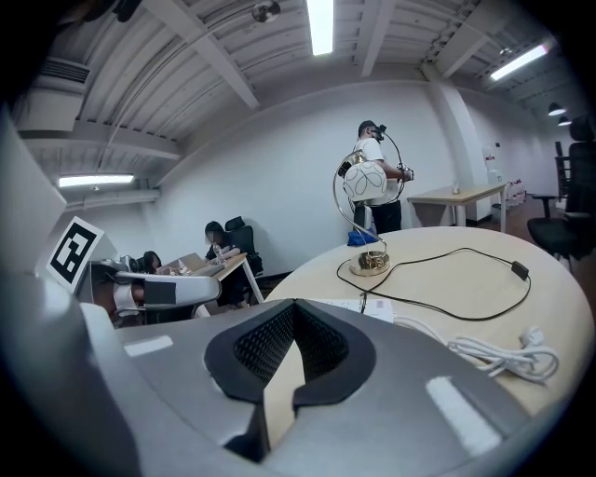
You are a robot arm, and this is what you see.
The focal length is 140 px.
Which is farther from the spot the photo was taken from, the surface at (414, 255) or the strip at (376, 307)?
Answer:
The surface at (414, 255)
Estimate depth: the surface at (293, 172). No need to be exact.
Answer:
6 feet
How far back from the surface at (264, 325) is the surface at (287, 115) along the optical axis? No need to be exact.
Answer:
5 feet
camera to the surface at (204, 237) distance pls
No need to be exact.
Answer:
7 feet
